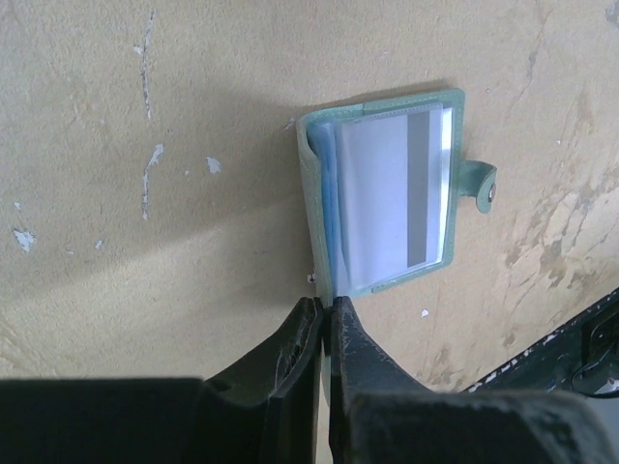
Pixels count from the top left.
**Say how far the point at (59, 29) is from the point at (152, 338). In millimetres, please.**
123 millimetres.

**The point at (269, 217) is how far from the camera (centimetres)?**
19.3 centimetres.

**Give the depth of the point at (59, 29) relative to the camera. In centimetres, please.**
14.0 centimetres.

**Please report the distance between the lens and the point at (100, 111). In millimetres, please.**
152 millimetres.

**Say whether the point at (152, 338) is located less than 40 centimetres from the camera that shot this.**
Yes.

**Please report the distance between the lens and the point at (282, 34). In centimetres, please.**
16.7 centimetres.

